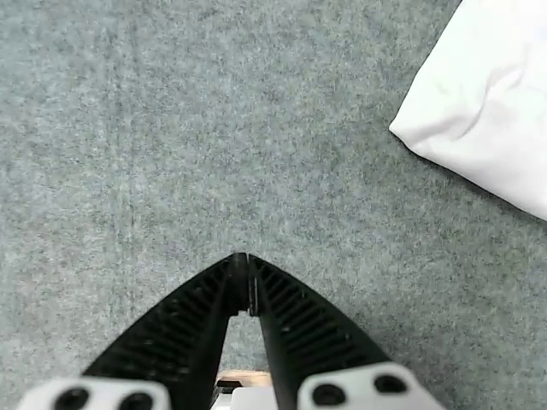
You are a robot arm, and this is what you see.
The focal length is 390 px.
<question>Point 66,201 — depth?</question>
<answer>about 239 mm</answer>
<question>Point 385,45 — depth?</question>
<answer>about 228 mm</answer>
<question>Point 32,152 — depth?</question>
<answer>about 237 mm</answer>
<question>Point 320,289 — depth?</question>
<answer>about 240 mm</answer>
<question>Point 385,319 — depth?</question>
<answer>about 240 mm</answer>
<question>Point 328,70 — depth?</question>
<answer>about 230 mm</answer>
